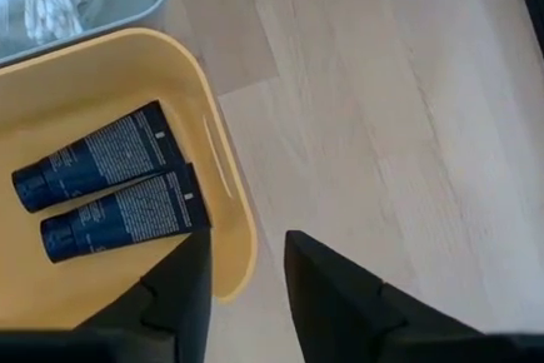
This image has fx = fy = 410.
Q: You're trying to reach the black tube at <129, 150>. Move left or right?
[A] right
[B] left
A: B
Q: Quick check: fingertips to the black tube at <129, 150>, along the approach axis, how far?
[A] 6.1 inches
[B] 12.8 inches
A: A
